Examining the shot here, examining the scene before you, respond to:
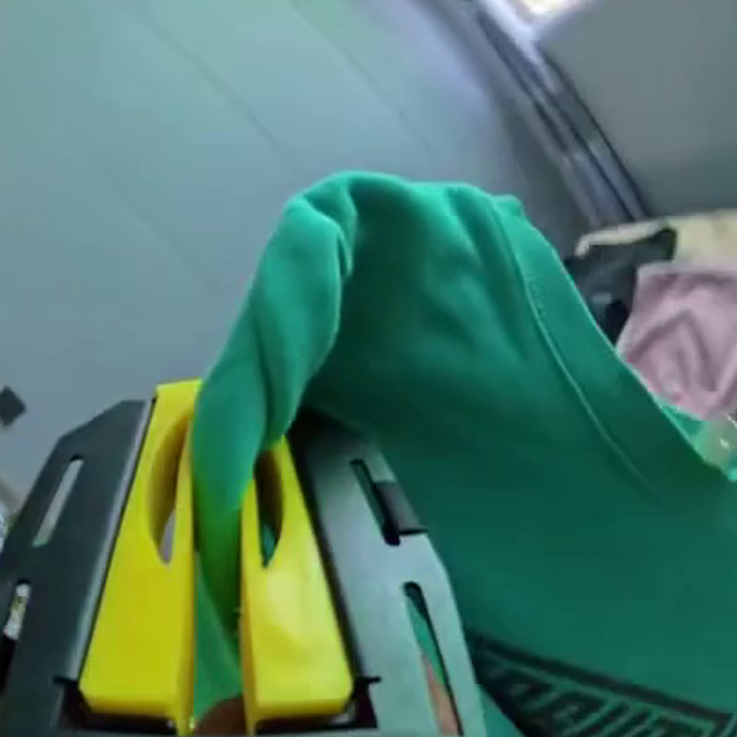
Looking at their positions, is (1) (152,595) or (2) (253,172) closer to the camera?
(1) (152,595)

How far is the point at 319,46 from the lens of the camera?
167.9cm

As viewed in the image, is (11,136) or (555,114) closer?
(11,136)

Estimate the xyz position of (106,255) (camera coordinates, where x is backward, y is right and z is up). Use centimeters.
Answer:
(-139.8, -78.0, 36.2)

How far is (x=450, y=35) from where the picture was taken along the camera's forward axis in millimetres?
1921

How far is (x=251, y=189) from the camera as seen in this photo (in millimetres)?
1601

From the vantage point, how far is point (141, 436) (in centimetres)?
8.9

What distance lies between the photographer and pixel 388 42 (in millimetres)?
1802

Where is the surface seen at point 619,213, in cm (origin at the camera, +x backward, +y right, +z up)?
(-203.0, 107.2, 64.1)

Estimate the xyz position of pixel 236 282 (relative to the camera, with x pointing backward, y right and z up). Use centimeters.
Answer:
(-160.3, -41.6, 28.3)

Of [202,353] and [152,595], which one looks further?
[202,353]

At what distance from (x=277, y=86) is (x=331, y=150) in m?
0.294

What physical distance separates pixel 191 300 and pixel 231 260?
0.186m

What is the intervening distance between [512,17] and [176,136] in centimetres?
138.6

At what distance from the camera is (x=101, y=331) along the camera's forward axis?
4.608 feet

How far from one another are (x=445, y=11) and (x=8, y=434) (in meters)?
2.268

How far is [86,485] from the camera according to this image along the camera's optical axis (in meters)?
0.076

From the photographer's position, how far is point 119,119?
54.39 inches

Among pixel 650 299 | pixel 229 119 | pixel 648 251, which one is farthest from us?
pixel 229 119

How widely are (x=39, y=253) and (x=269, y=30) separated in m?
1.122

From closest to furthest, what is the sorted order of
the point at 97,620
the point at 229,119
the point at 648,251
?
the point at 97,620 < the point at 648,251 < the point at 229,119

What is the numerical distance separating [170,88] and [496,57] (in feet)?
4.158

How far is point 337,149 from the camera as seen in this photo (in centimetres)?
173.5
